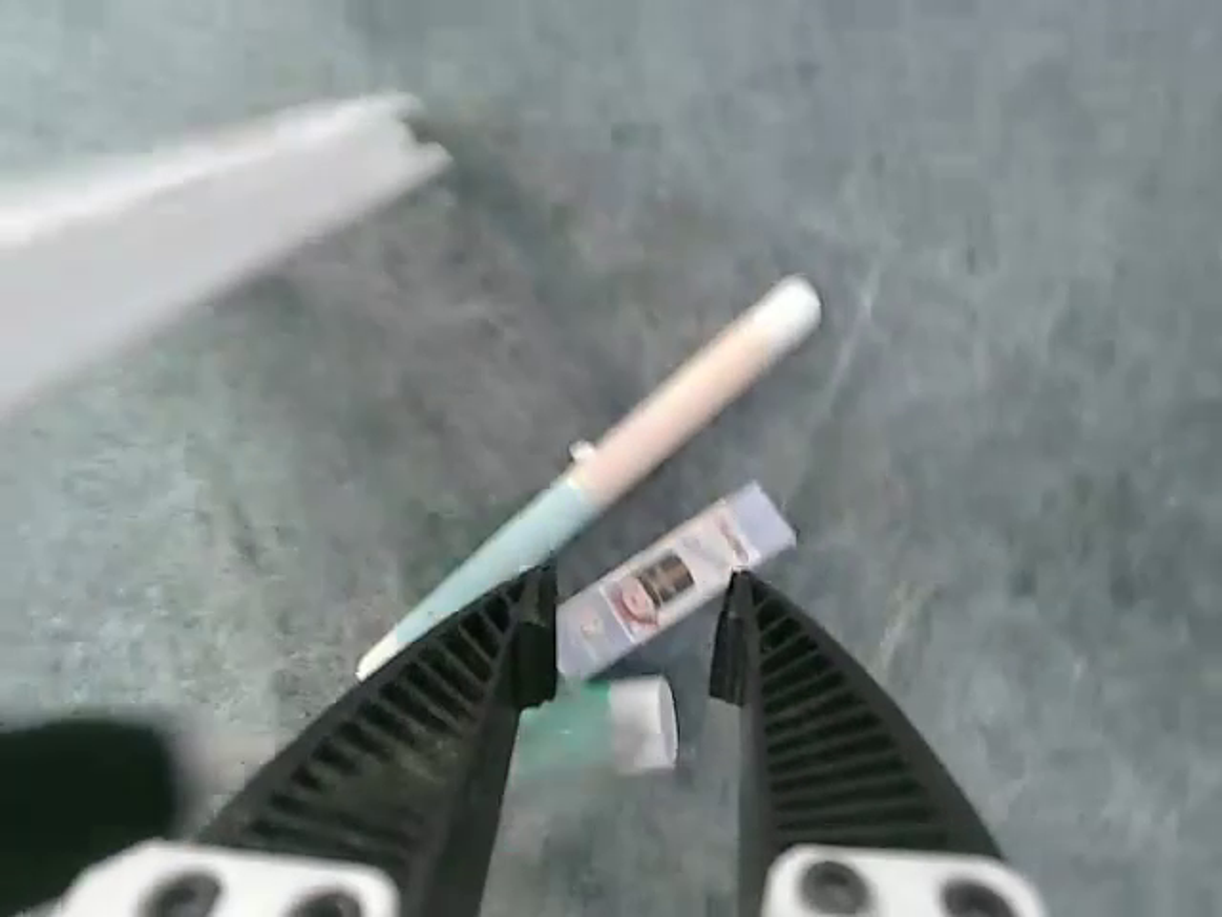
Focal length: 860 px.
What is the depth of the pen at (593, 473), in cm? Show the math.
Actual size ≈ 14.7 cm
Endpoints: (357, 670), (816, 290)
Apparent size = √((816 − 357)² + (670 − 290)²) = 596 px
Distance = focal length × actual size / apparent size = 860 × 14.7 / 596 = 21.2 cm
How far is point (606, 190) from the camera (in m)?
0.224
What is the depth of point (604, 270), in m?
0.221
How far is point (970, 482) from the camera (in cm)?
19.2
